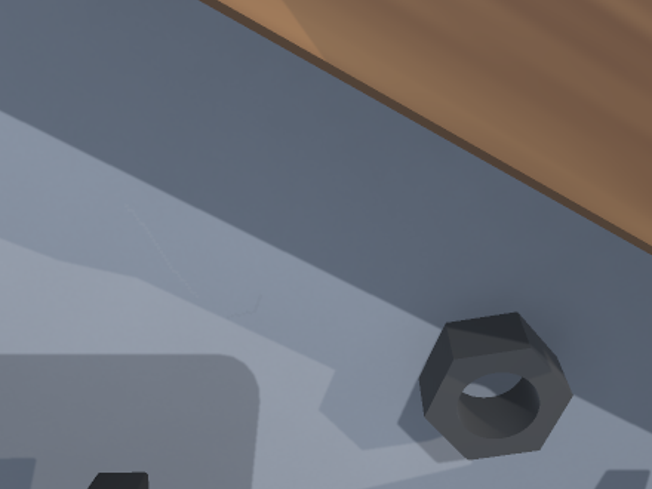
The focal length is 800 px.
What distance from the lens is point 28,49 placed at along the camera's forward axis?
10.6cm

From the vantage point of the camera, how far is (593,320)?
0.124 metres

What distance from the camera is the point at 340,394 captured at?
0.131m

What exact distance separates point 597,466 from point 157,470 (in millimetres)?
76

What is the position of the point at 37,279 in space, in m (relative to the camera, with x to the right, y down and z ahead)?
(-0.043, 0.005, 0.122)

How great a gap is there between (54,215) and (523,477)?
89mm

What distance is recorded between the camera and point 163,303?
0.123 m

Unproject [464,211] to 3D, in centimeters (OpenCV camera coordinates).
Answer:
(2.0, -0.5, 11.6)

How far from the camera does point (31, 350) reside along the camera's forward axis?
0.419 ft

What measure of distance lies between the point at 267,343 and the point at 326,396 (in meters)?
0.014

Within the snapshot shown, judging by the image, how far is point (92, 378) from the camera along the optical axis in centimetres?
13.0

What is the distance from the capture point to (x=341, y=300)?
0.123 meters

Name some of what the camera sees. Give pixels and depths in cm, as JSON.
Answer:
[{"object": "nut", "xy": [500, 414], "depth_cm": 12.6}, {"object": "block", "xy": [554, 52], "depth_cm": 6.7}]

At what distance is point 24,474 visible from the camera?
139 millimetres
